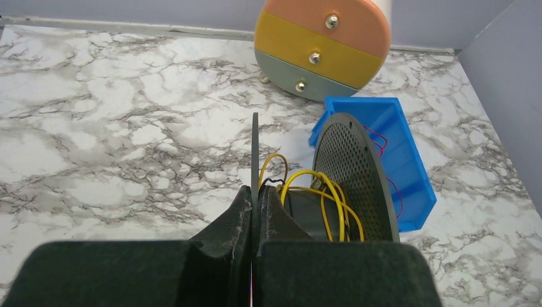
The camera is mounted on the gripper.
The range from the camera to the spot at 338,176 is 0.190m.
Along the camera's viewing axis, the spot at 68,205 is 0.426m out.
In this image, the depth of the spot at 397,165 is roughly 0.514m.
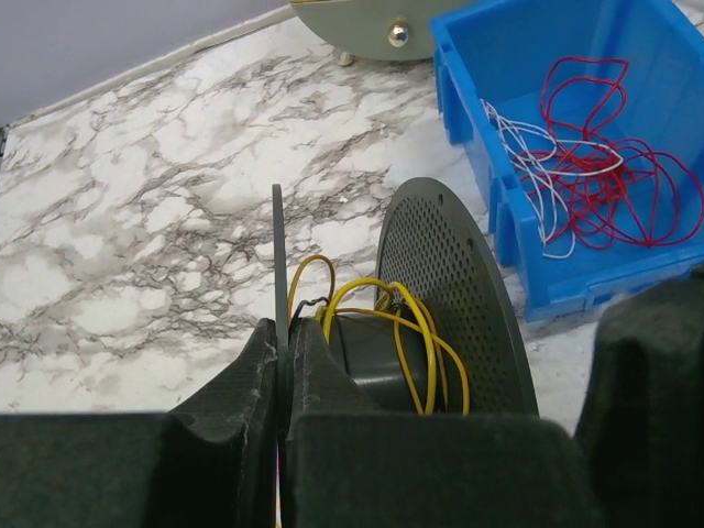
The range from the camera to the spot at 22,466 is 0.030m.
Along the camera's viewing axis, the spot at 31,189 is 0.593m out.
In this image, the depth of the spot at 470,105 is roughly 0.344m.
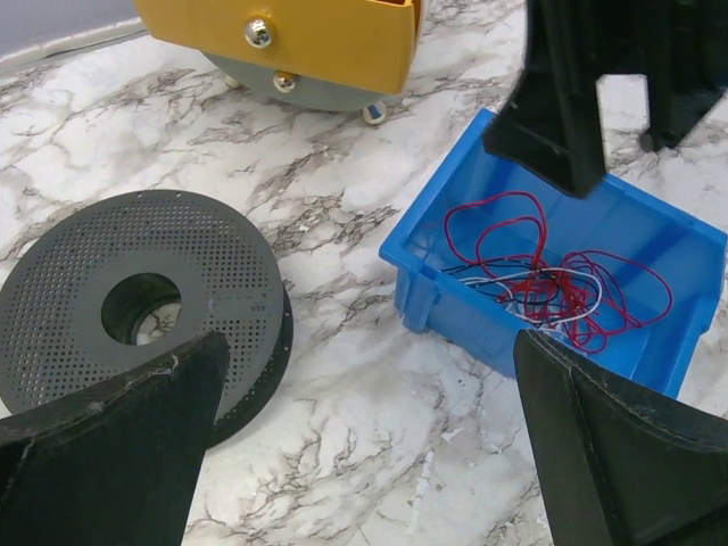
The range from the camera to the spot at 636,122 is 0.524m.
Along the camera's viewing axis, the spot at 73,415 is 0.085m out.
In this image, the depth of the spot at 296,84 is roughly 0.471m.
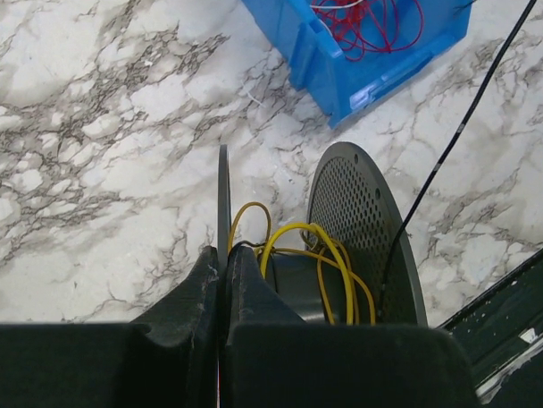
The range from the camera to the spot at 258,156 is 0.406m.
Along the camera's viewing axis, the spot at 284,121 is 0.414m out.
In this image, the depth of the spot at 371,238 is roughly 0.157m.
